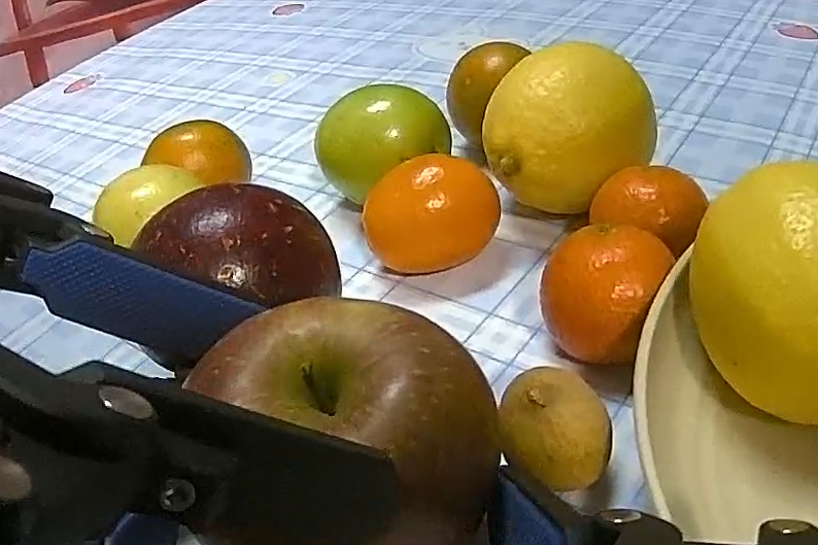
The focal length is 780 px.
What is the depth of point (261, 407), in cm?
12.6
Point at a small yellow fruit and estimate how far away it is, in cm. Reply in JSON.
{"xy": [554, 421], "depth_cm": 15.6}
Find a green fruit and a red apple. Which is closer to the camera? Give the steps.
Green fruit: at (372, 129), depth ≈ 25.4 cm
Red apple: at (366, 371), depth ≈ 12.7 cm
Comparison: 12.7 < 25.4
Closer: red apple
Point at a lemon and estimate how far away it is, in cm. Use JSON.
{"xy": [807, 277], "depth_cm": 13.6}
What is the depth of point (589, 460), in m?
0.154
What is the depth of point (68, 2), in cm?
88.4
